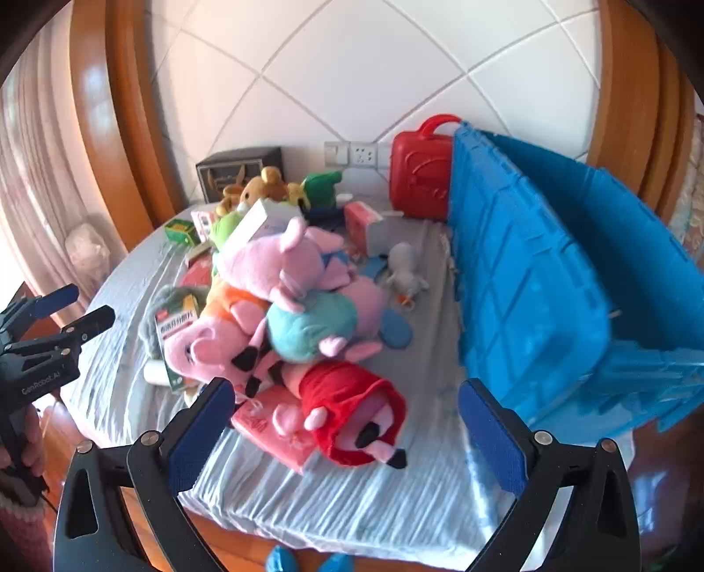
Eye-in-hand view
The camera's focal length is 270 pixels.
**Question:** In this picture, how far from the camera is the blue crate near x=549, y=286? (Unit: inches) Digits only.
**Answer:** 5.1

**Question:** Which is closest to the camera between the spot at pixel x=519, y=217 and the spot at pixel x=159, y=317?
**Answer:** spot at pixel x=519, y=217

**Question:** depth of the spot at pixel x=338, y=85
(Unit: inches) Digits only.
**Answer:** 22.5

